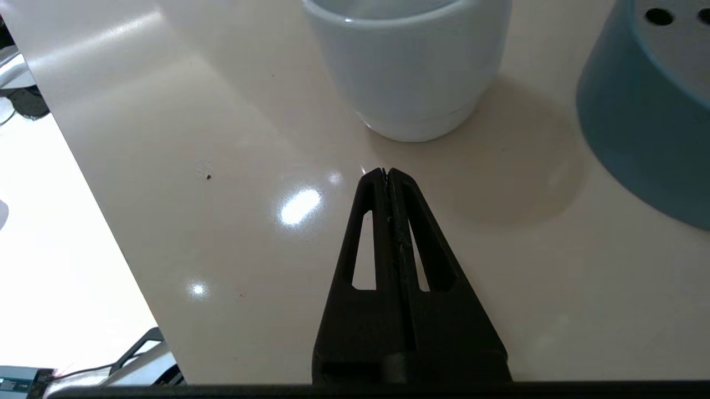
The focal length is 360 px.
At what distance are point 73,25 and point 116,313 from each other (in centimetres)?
103.4

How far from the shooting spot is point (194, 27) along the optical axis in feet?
0.917

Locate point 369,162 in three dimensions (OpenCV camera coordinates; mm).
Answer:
(6, -18, 187)

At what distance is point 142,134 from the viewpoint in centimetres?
23.6

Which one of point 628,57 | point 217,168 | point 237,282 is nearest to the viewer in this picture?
point 628,57

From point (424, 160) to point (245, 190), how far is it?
9.7 cm

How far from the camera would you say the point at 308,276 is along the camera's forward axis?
166 mm

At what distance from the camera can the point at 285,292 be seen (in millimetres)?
165

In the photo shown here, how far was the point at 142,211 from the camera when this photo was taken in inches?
8.11

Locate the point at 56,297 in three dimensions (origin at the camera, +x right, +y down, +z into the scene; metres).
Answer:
(-1.031, 0.342, 1.225)

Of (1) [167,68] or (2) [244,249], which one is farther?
(1) [167,68]

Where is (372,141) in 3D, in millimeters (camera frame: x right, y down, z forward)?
(8, -31, 192)

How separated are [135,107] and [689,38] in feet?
0.976

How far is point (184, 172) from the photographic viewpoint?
0.699 ft

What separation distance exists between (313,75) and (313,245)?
0.370 ft

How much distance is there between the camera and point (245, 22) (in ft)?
0.878

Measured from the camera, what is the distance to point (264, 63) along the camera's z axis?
0.241m

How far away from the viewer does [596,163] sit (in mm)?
160

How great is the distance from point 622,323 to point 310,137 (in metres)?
0.164

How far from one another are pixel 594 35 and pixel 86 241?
5.082 ft

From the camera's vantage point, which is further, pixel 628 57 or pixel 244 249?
pixel 244 249

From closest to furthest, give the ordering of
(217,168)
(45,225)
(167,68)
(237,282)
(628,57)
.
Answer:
1. (628,57)
2. (237,282)
3. (217,168)
4. (167,68)
5. (45,225)

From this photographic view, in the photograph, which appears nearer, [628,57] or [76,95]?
[628,57]
